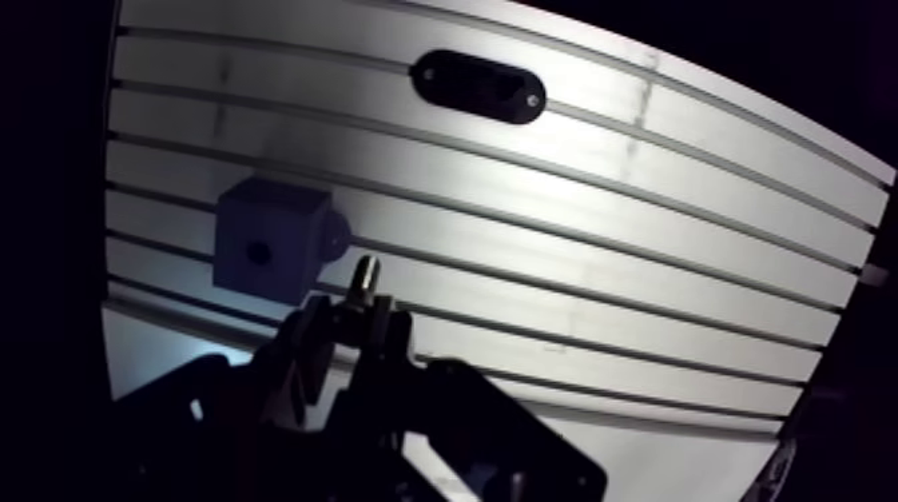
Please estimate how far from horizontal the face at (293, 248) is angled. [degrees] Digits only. 1
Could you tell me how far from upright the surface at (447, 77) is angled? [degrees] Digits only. 85
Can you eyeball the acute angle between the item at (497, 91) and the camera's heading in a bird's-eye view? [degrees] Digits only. 78
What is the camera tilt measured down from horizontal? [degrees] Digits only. 70
